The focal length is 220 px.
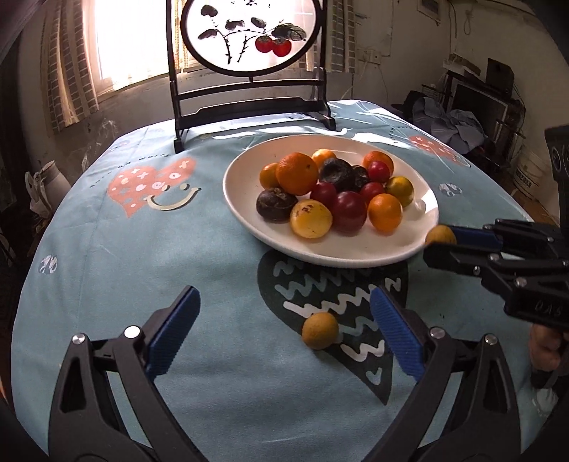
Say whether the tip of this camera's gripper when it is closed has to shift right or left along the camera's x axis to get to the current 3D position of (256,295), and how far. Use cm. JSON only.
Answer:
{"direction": "left", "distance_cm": 2.2}

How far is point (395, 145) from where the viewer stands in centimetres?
38.4

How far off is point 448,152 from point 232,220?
1.662ft

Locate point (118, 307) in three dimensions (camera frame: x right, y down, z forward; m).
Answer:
(-0.152, 0.076, 0.147)

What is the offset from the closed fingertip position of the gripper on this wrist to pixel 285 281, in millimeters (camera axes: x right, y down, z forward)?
(1, 13, 50)

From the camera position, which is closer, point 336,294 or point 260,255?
point 336,294

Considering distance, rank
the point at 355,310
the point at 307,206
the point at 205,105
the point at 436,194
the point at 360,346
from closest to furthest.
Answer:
the point at 360,346, the point at 355,310, the point at 307,206, the point at 436,194, the point at 205,105

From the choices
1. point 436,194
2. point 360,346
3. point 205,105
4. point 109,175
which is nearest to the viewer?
point 360,346

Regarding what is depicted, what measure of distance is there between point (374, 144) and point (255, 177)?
25.9 centimetres

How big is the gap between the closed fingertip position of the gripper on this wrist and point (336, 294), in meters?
0.07

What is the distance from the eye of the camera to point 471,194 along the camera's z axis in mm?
269

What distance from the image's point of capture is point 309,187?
8.48 inches

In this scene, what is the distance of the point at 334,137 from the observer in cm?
33.5

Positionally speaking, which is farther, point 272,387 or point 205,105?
point 205,105

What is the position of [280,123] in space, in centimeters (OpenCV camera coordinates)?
(-1.0, -23.5, 46.4)

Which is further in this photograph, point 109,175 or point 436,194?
point 109,175

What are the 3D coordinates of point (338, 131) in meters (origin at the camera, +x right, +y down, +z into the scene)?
(0.123, -0.217, 0.462)

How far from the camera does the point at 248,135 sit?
0.40 m

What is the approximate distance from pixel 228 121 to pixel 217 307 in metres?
0.47

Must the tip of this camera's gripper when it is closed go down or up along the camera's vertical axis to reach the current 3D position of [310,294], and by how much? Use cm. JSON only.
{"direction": "down", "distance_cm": 2.2}

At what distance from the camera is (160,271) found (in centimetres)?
18.0

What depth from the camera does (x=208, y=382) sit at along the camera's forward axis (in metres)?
0.12

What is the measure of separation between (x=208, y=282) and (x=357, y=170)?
21.5 centimetres

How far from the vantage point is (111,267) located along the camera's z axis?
0.573 ft

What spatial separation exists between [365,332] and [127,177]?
39.3 cm

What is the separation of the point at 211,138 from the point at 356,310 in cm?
40.0

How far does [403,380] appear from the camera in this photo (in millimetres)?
113
